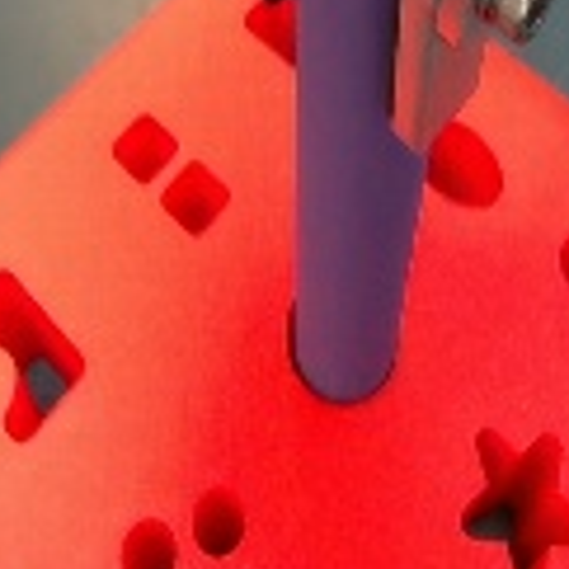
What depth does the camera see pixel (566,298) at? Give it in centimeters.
about 24.4 cm
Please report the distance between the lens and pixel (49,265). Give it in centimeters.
about 24.4 cm
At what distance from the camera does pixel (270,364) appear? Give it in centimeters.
about 23.3 cm
